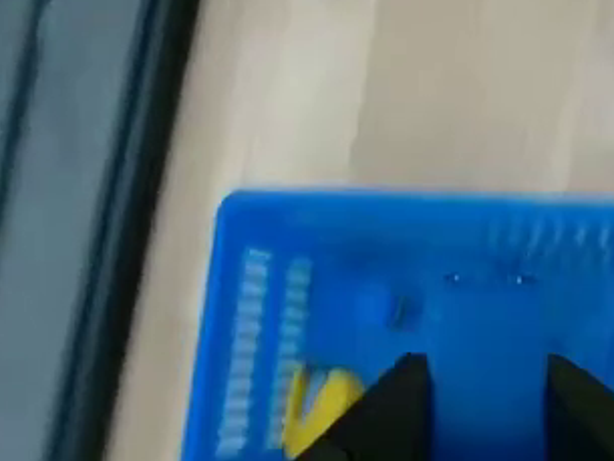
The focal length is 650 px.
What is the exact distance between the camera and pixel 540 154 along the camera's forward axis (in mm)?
243

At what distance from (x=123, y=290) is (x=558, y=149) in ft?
0.68

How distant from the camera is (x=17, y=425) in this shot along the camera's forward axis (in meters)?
1.52

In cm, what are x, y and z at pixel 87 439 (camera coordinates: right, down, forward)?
(-10.1, 9.9, 31.9)

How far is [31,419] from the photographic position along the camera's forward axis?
150.5 cm

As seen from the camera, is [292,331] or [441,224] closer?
[441,224]

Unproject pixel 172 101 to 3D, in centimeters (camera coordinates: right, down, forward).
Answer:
(-6.3, -6.1, 33.2)

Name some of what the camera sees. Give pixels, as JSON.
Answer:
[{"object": "blue plastic mesh basket", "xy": [250, 304]}]

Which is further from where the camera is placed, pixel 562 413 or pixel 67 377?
pixel 67 377

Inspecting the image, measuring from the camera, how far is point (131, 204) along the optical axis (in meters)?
0.32

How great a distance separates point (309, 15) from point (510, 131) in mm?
114

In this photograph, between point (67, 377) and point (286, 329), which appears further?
point (67, 377)

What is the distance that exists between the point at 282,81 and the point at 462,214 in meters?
0.14

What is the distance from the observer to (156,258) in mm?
325

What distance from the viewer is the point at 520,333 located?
9.3 centimetres

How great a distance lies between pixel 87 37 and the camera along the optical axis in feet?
5.40

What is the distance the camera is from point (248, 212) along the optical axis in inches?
9.51

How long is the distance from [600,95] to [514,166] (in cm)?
4.2
